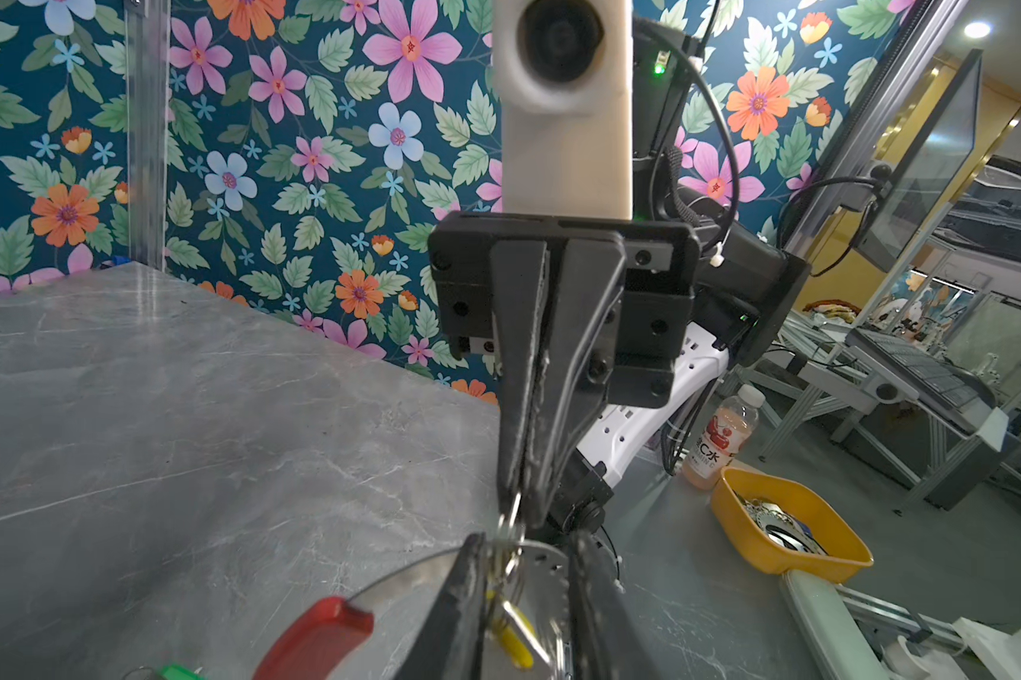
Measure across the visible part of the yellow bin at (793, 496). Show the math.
Physical size ~ 26.4 cm
Edges: (713, 511), (867, 547)
Apparent size = sqrt((867 - 713)**2 + (547 - 511)**2) = 158 px
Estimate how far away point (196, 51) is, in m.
0.600
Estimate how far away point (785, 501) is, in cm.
75.2
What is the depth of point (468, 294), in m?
0.159
